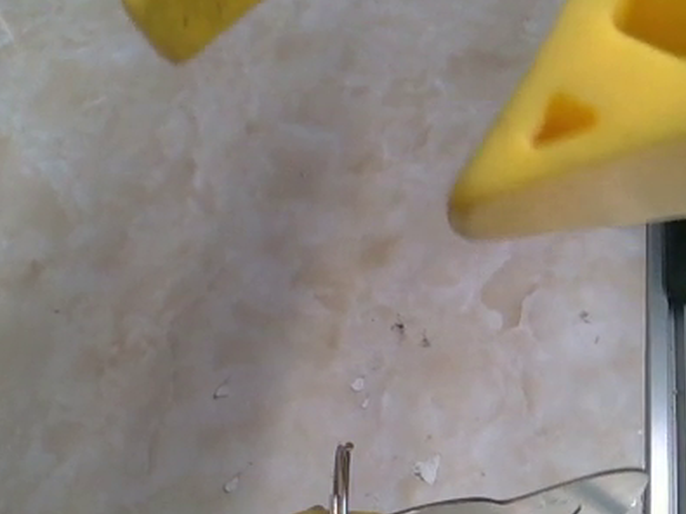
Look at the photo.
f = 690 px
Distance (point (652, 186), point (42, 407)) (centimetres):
37
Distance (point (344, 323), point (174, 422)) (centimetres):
11
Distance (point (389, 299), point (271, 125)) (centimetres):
16
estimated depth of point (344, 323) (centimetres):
38
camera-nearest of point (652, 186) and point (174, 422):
point (652, 186)
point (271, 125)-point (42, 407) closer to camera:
point (42, 407)
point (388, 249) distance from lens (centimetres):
41
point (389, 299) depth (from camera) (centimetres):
39
